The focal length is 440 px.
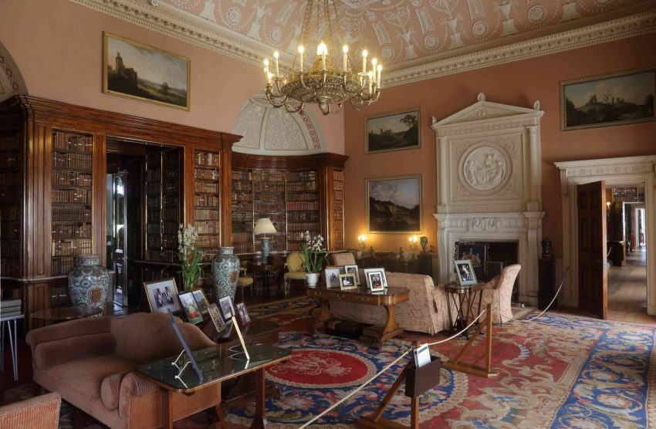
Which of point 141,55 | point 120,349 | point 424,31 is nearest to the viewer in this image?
point 120,349

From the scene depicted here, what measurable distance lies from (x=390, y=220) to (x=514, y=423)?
7.82 meters

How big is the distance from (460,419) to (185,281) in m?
5.33

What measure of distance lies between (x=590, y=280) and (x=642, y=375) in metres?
3.59

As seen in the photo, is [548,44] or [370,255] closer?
[548,44]

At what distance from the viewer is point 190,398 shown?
3162 mm

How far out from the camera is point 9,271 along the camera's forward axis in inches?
261

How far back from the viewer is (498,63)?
9.65 m

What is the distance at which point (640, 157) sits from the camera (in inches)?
315

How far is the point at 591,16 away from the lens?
28.0 ft

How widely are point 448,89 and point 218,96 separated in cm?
526

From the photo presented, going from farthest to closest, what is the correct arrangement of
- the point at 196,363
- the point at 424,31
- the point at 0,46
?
1. the point at 424,31
2. the point at 0,46
3. the point at 196,363

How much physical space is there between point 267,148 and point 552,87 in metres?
7.00

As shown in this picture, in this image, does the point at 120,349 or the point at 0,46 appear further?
the point at 0,46

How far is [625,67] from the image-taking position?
27.3ft

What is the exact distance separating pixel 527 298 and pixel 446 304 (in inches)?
133

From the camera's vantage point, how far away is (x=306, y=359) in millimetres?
5348

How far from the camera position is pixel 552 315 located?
8.00 metres

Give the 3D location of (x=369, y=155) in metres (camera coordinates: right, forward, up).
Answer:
(1.10, 11.77, 1.57)

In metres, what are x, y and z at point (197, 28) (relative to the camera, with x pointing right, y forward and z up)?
(-2.49, 8.48, 3.56)

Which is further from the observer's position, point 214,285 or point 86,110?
point 214,285

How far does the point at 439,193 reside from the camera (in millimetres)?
10438

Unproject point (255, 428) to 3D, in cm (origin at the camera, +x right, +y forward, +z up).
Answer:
(-54, 331, -160)
